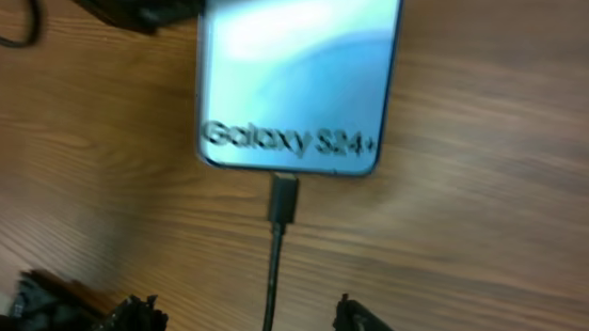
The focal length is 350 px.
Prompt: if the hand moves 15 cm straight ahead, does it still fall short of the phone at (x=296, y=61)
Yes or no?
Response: no

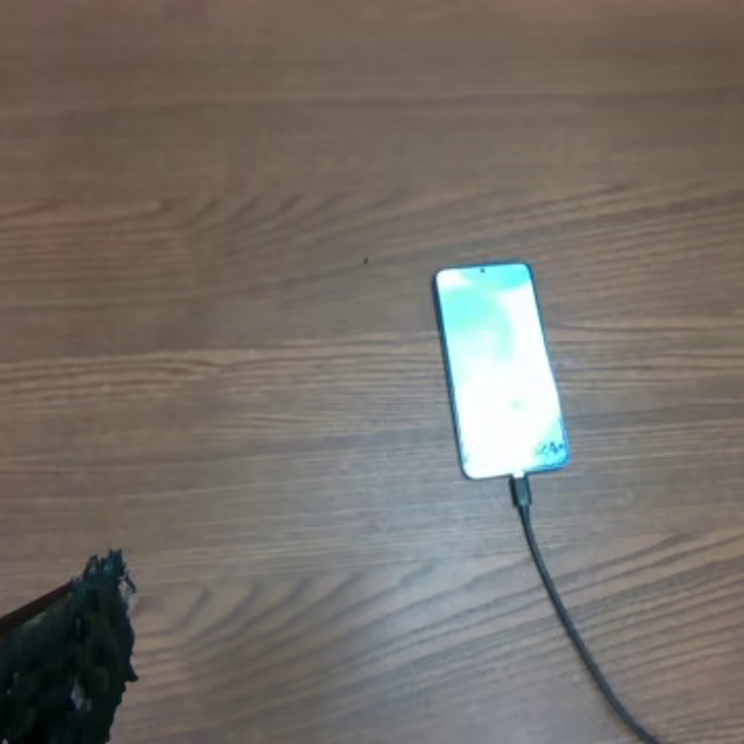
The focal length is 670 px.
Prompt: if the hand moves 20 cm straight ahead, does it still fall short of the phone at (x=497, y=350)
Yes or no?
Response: yes

